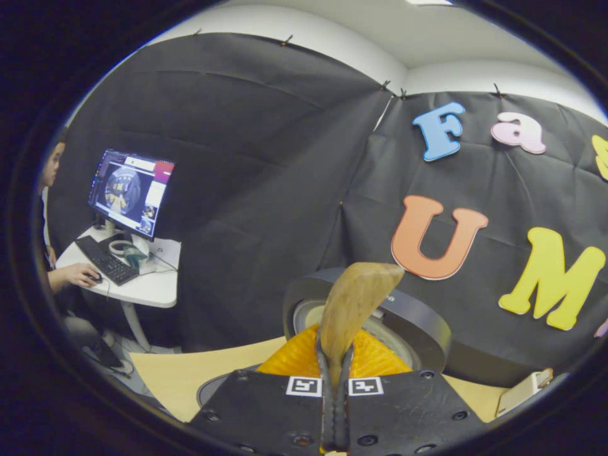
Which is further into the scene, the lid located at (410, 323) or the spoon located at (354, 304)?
the lid
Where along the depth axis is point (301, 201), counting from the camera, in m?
0.920 metres
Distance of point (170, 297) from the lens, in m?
0.587 metres
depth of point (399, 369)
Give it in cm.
6.9 centimetres
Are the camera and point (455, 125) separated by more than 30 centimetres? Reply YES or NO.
YES
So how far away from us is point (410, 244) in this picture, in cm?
67.7 centimetres
